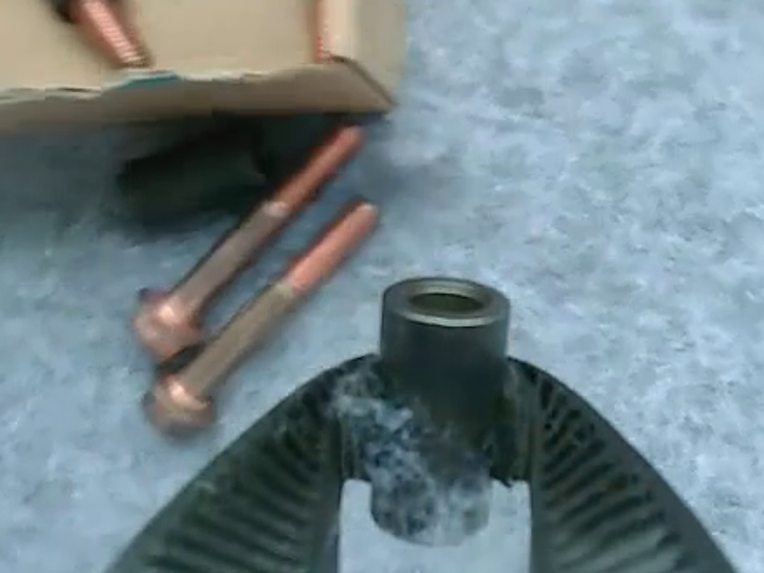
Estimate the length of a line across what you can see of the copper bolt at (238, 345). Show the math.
True span ≈ 7.6 cm
Endpoints: (158, 426), (375, 209)
Span in pixels = √((375 - 158)² + (426 - 209)²) = 307 px
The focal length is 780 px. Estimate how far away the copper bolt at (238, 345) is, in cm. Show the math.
Depth = focal length × true span / span in pixels = 780 × 7.6 / 307 = 19.3 cm
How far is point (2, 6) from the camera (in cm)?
21.5
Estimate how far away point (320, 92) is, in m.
0.18
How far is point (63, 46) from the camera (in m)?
0.21
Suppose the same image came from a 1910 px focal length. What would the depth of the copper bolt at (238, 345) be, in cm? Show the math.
Depth = focal length × true span / span in pixels = 1910 × 7.6 / 307 = 47.3 cm
